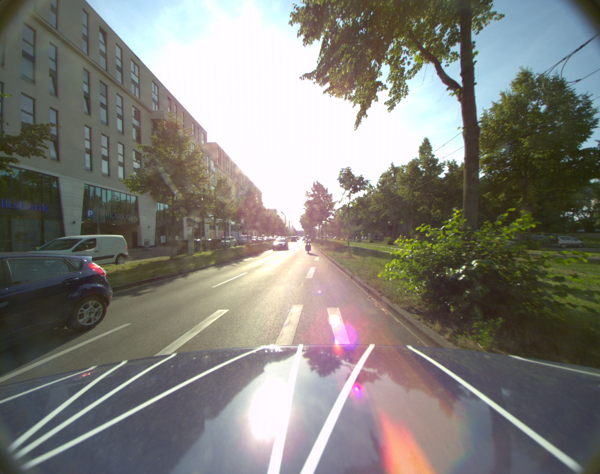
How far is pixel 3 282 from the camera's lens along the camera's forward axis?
2915mm

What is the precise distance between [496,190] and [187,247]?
985 inches

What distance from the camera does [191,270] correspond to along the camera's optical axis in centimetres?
1083

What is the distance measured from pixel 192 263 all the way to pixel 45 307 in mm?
10694

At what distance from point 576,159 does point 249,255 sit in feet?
71.7

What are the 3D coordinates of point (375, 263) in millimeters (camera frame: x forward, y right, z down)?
(9833, 3469, 1145)

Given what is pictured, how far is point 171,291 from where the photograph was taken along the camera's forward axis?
7236mm

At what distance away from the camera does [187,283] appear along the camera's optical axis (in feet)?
27.9

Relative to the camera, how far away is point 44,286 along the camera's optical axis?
365 centimetres

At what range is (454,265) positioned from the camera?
3.87 metres

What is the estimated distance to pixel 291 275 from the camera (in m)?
9.31

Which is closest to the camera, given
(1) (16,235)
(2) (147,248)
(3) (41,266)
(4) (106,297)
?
(3) (41,266)

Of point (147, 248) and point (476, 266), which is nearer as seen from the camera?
point (476, 266)

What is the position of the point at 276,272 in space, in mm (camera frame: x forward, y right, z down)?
(10540, -1253, 1637)

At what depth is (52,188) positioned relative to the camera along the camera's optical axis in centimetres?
1844

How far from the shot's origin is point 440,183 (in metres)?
23.7

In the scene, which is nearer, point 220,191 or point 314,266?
point 314,266

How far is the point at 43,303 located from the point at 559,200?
115ft

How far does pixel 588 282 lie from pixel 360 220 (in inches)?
1830

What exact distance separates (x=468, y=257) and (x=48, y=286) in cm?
753

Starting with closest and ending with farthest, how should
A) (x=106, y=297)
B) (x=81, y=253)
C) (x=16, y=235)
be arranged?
(x=106, y=297), (x=81, y=253), (x=16, y=235)

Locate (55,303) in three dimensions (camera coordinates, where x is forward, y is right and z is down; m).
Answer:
(3.38, -3.93, 1.02)

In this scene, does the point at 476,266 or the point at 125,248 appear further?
the point at 125,248
